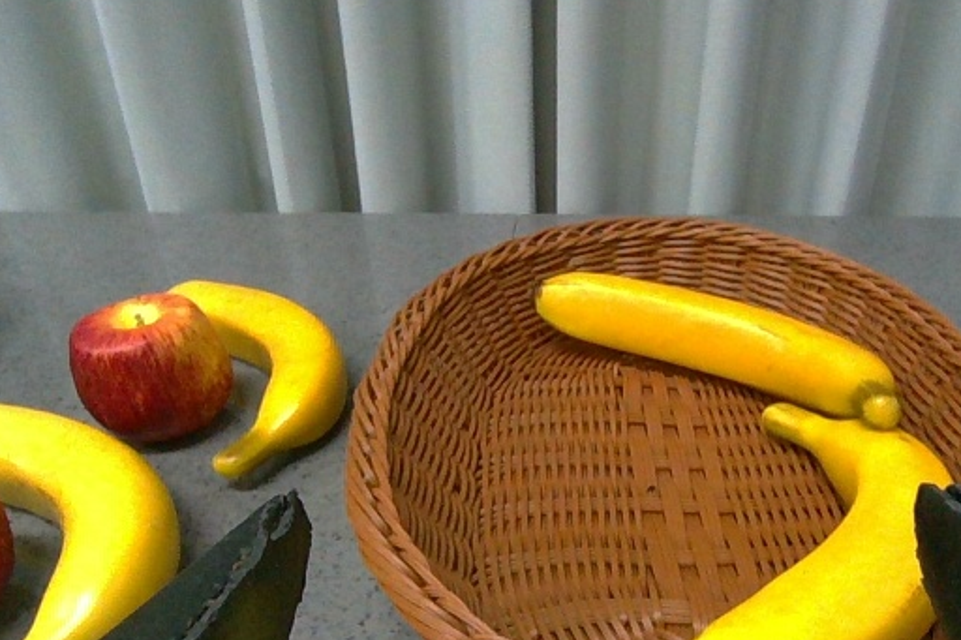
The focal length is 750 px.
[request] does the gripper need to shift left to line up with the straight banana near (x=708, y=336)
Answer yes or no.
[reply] No
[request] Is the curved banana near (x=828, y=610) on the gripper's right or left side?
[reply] Right
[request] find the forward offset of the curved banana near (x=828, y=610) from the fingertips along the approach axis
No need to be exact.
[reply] Roughly 7 centimetres
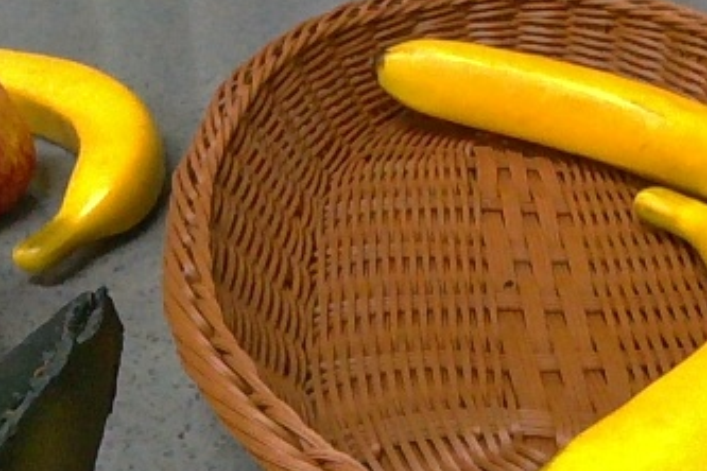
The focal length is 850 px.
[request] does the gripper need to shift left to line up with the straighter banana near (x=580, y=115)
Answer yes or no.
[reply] No
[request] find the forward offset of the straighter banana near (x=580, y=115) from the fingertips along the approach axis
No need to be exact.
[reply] Roughly 25 centimetres
